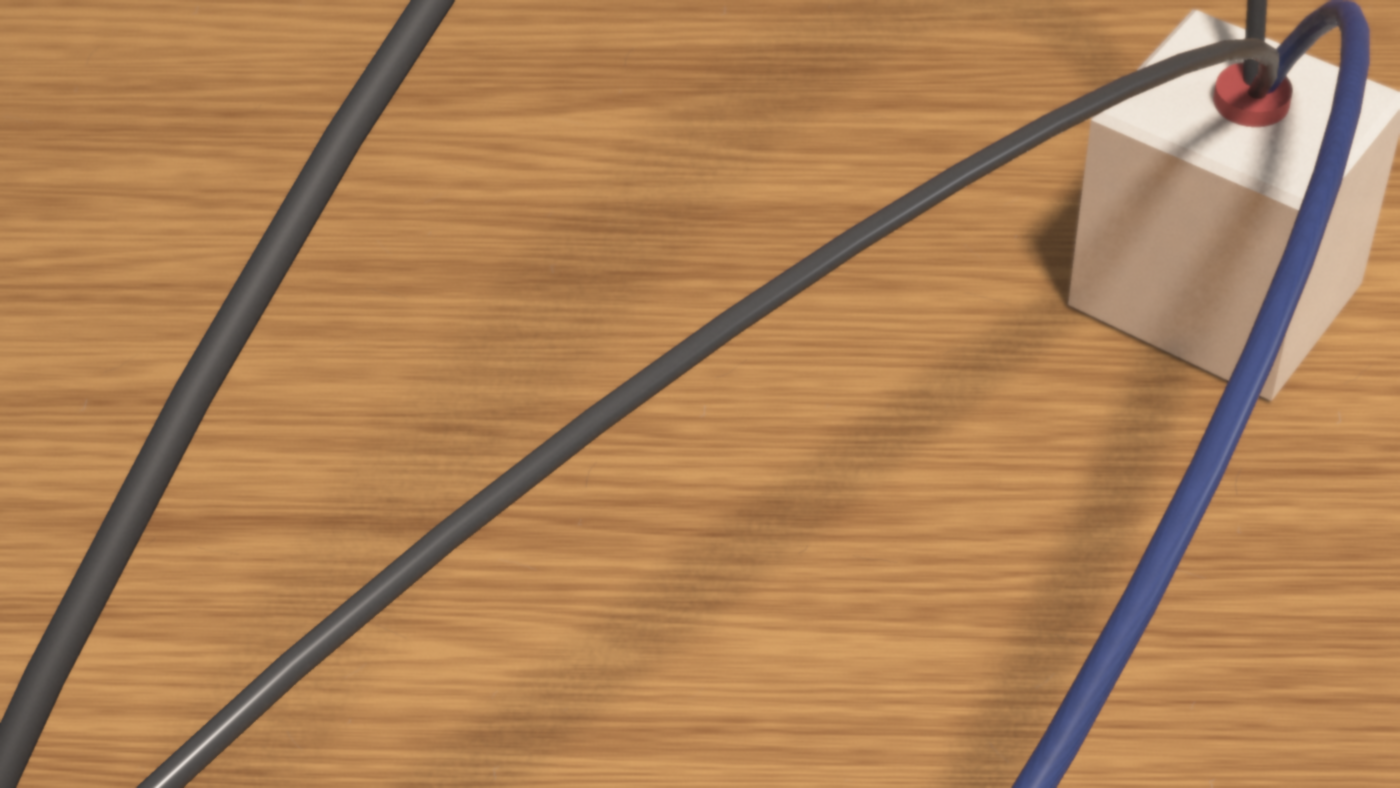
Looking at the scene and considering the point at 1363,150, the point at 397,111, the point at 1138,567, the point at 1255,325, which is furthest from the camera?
the point at 397,111

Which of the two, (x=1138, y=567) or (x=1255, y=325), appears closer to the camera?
(x=1138, y=567)

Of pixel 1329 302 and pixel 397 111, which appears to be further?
pixel 397 111

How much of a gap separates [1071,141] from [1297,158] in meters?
0.116

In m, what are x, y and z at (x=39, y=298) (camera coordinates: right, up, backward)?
(-0.180, 0.026, -0.648)

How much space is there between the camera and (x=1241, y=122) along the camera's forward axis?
57.6cm

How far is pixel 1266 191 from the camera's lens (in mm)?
563

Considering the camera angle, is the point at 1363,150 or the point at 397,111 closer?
the point at 1363,150

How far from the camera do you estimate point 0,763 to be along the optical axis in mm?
278

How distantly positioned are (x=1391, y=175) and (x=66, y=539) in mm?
371

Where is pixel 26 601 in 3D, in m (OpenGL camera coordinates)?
(-0.164, -0.050, -0.578)

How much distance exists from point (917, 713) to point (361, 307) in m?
0.195

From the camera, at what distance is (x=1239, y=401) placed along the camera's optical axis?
0.412 metres

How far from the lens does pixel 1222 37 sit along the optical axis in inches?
23.59

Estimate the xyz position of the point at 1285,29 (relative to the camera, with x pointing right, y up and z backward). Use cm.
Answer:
(17.4, 10.8, -70.7)

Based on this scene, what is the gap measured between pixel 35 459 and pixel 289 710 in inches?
4.26

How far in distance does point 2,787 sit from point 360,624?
0.077 metres

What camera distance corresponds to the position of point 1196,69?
0.496 metres

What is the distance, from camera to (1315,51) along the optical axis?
700 mm

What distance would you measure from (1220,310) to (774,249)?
4.90 inches

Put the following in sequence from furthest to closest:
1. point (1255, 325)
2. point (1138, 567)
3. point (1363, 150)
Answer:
point (1363, 150) > point (1255, 325) > point (1138, 567)

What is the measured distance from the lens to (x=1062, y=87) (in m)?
0.693

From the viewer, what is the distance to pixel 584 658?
562mm
